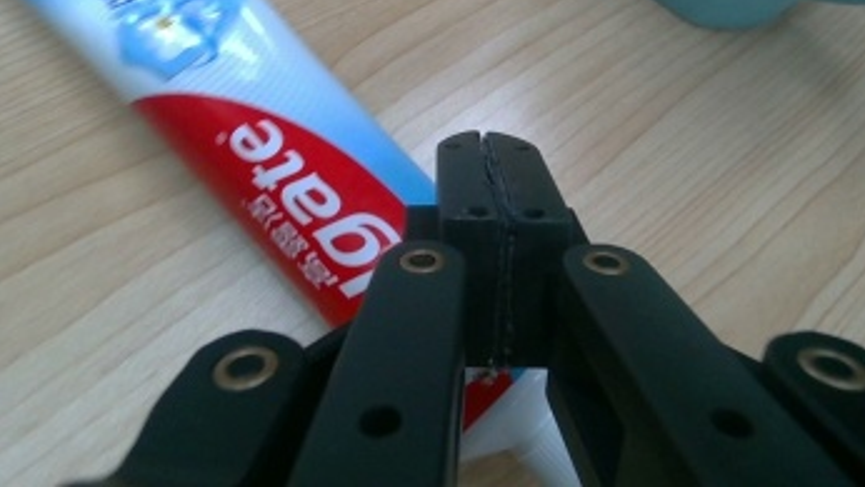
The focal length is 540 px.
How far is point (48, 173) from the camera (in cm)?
13.7
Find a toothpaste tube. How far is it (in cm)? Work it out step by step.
Location: (231, 101)
Edges: (157, 133), (279, 15)
Apparent size = sqrt((279 - 157)^2 + (133 - 15)^2) = 170 px
Actual size: about 4.2 cm
Depth = focal length * actual size / apparent size = 540 * 4.2 / 170 = 13.3 cm
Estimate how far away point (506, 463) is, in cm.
12.3
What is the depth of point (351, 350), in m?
0.061
